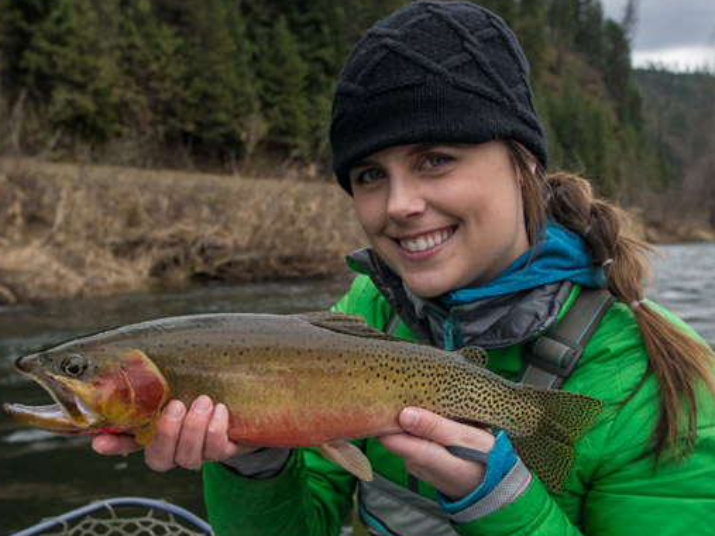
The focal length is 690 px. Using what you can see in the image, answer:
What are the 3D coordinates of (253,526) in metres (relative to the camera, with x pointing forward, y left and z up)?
(2.07, 0.31, -0.78)

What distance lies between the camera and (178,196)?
16.9m

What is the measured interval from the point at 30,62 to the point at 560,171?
1228 inches

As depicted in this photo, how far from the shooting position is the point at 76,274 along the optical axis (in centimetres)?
1385

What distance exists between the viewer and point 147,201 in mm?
16434

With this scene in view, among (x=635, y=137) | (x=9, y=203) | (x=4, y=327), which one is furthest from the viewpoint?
(x=635, y=137)

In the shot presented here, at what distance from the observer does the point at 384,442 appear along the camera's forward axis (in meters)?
1.72

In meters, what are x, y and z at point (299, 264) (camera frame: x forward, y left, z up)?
(16.77, 1.39, 0.08)

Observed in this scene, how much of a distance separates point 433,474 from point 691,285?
1827 cm

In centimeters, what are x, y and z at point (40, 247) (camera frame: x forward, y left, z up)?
(1410, 626, 39)

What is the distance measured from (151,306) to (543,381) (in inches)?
452

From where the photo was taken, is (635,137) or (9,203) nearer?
(9,203)

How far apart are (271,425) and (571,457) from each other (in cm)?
79

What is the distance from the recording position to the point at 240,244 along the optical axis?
16.4m

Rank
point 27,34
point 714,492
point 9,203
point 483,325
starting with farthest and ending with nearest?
point 27,34
point 9,203
point 483,325
point 714,492

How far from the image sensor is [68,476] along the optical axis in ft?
18.9

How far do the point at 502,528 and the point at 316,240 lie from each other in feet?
51.5

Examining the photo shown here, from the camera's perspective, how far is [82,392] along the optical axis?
169cm

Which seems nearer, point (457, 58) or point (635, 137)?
point (457, 58)

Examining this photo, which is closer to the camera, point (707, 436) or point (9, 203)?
point (707, 436)

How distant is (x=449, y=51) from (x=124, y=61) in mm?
33608

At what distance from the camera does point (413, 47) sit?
6.32ft

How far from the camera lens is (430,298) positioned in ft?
7.01
